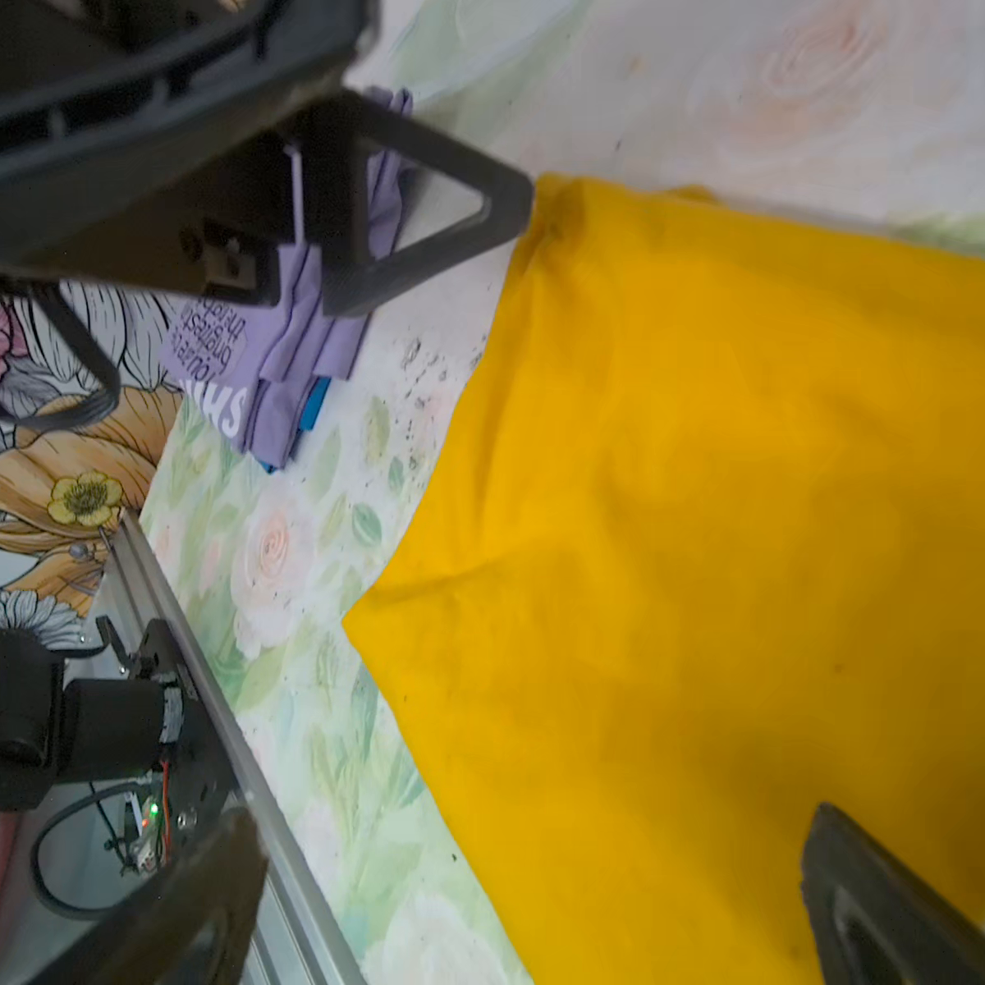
up or down in the cam view to aim at the folded lavender t-shirt seen at 269,366
=> Up.
how far do I still have to push forward to be even with the folded lavender t-shirt seen at 269,366
Use inches.
=> 11.2 inches.
I need to center on the folded lavender t-shirt seen at 269,366. Shift left or right?
=> Left.
